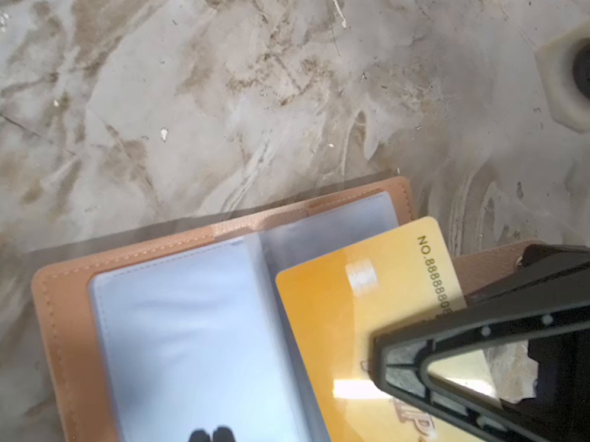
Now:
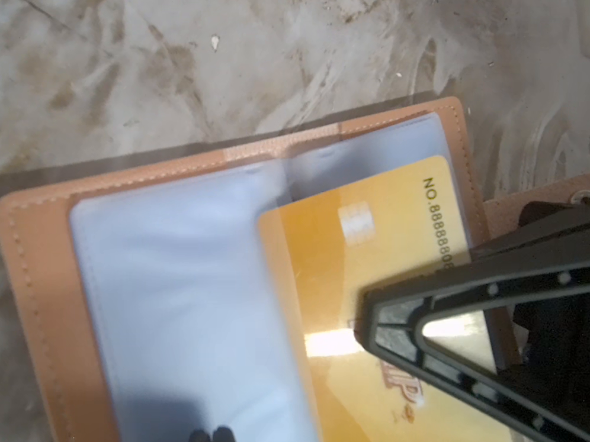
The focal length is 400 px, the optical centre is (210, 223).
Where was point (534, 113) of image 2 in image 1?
[461, 166]
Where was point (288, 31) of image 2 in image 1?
[229, 118]
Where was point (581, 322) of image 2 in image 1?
moved
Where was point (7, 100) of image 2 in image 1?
out of view
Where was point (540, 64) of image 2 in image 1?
[466, 123]
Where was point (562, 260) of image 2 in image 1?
moved
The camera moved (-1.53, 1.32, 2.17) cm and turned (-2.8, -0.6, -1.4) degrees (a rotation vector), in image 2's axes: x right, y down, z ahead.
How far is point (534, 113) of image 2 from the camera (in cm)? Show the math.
In image 1: (461, 166)
Lens distortion: small
With the camera's turn undone = (461, 166) rotated by (2.8, 0.6, 1.4) degrees = (470, 152)
Disparity in x = 470 - 534 = -64 px
Pixels from centre = 470 - 210 = 260 px
Depth = (focal length · move right - pixels from centre · move ahead) / disparity = (400 · (-1.53) - 260 · 2.17) / (-64) = (-612 - 564.2) / (-64) = -1176.2 / (-64) = 18.4 cm
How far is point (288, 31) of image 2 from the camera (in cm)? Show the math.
In image 1: (229, 118)
Lens distortion: small, but non-square pixels can throw off triangulation
Depth ≈ 12.9 cm
